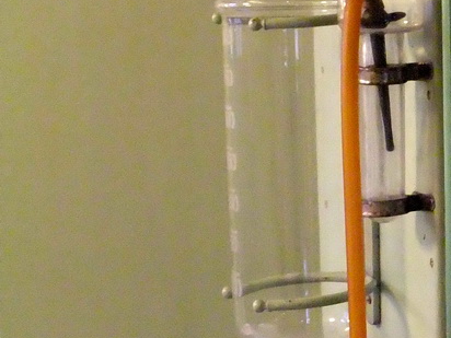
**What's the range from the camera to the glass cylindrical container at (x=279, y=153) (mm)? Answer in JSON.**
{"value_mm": 1517}

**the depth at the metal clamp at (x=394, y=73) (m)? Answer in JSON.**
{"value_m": 1.339}

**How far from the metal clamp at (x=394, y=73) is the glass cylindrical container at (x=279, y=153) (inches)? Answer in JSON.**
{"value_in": 8.0}

